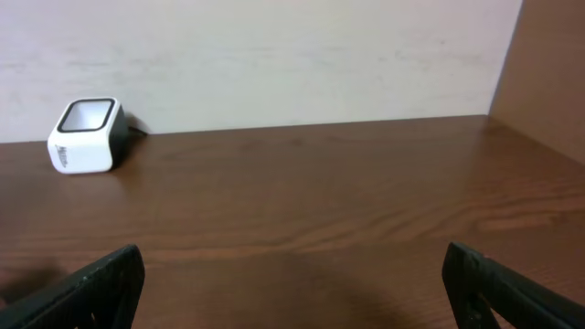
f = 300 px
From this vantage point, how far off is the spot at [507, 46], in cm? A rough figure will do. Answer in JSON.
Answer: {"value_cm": 60}
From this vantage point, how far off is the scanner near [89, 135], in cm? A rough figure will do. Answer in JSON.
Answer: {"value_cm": 44}
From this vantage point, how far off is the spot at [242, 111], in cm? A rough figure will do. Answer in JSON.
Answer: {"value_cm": 59}
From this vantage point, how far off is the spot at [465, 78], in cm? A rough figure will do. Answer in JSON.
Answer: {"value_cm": 62}
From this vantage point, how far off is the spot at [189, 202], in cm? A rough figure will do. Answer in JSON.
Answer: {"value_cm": 40}
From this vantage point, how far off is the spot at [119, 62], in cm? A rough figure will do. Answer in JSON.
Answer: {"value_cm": 52}
